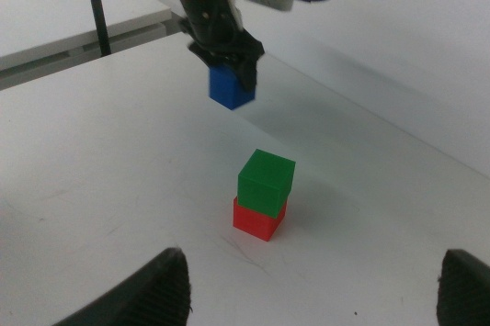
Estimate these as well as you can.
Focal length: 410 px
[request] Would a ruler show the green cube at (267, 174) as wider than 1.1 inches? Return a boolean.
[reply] True
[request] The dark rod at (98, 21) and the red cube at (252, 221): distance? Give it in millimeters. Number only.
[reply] 582
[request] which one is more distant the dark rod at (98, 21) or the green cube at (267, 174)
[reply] dark rod
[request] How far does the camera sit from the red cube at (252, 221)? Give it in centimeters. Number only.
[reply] 50.8
